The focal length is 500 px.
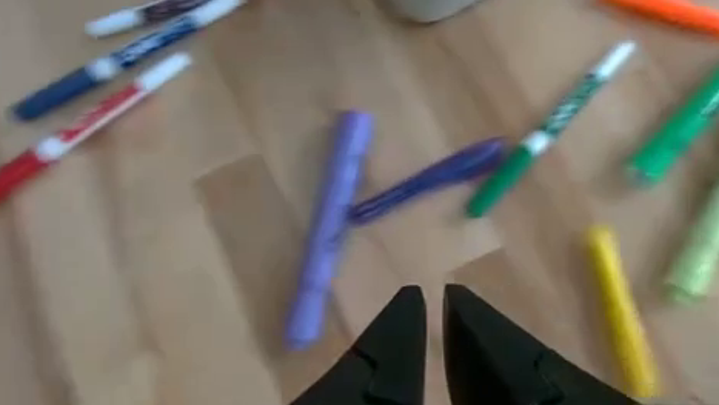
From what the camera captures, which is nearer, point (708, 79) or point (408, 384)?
point (408, 384)

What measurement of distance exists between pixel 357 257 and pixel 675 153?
6.87 inches

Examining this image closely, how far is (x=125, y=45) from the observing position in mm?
298

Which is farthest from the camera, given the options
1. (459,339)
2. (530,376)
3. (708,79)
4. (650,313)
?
(708,79)

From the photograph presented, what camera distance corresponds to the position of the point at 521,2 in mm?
296

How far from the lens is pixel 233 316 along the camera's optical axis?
25.3 centimetres

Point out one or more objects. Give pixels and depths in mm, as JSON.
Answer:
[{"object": "purple marker", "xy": [324, 227], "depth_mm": 248}]

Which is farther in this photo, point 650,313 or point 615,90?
point 615,90

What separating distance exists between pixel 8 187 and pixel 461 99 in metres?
0.246

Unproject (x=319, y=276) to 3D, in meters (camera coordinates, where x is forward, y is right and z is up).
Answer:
(0.243, -0.019, -0.036)

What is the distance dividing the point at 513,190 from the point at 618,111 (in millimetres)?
78

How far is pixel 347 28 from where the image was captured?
29.6 cm

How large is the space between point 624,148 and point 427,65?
119 mm

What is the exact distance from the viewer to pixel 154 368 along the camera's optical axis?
248 millimetres

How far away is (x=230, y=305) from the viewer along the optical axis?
25.5 centimetres

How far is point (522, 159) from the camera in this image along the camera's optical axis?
0.259 metres

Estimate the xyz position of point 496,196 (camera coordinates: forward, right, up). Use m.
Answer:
(0.257, 0.072, 0.003)

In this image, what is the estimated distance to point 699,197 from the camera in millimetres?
259
